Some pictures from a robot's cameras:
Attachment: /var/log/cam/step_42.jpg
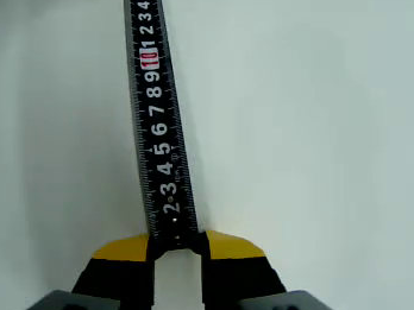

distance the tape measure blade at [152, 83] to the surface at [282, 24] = 0.10 metres
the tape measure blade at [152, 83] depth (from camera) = 0.12 metres
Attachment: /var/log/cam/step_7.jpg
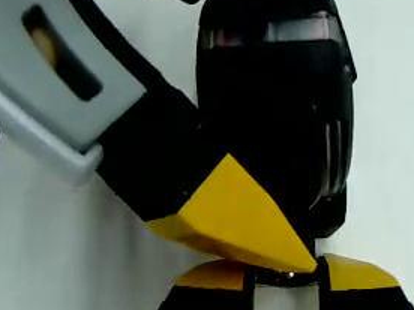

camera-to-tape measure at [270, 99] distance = 0.08 metres
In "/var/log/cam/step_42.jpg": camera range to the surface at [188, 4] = 0.14 metres
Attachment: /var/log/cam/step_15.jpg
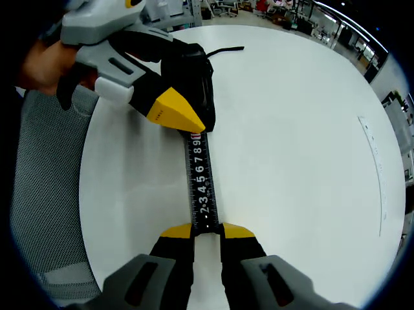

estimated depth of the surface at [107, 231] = 0.12 metres
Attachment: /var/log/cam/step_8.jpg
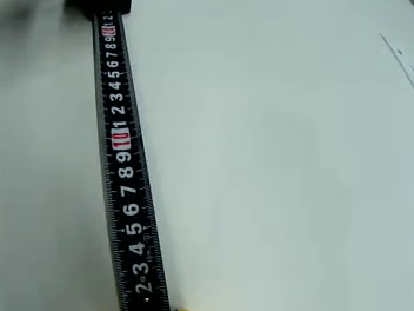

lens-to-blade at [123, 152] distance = 0.12 metres
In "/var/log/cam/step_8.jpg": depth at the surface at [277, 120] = 0.17 metres
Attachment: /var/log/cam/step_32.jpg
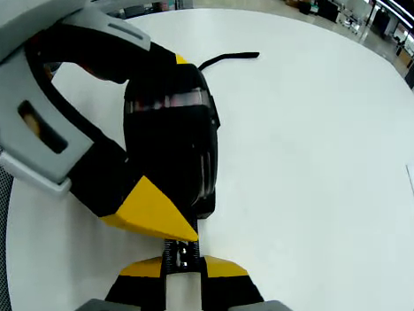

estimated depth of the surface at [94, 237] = 0.12 metres
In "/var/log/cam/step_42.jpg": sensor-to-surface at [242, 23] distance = 0.14 metres
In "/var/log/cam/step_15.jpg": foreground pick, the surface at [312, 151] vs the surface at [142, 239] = the surface at [142, 239]
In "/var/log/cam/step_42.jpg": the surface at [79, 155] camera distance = 0.13 metres
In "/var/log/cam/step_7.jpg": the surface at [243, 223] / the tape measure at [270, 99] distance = 0.03 metres
